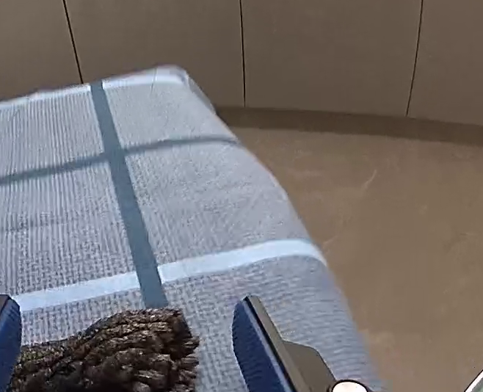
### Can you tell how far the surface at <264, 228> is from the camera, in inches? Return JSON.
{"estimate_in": 9.2}

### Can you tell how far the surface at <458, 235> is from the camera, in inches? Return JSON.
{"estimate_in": 36.2}

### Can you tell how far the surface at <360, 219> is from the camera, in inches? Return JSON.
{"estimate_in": 37.6}

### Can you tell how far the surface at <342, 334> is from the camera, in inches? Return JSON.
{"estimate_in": 7.5}

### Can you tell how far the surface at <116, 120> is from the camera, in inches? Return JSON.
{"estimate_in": 12.3}

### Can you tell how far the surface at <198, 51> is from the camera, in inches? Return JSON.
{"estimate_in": 41.1}

